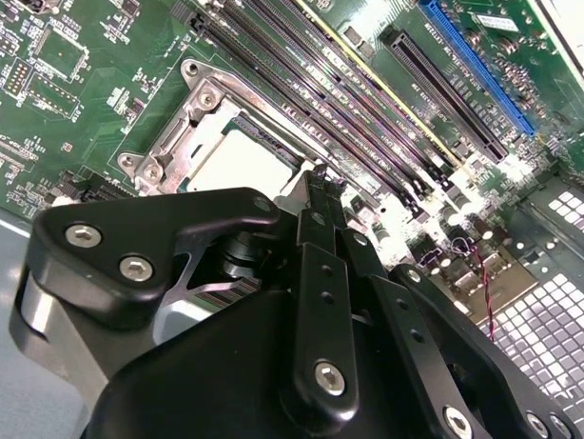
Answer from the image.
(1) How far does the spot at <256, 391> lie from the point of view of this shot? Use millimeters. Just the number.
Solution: 66
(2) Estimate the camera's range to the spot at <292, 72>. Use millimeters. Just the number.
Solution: 167
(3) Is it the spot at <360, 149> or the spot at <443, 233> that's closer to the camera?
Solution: spot at <360, 149>
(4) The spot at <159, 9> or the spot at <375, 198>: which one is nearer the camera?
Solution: spot at <159, 9>
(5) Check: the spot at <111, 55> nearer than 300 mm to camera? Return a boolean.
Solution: true
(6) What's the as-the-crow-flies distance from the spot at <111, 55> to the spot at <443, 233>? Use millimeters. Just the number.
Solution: 201
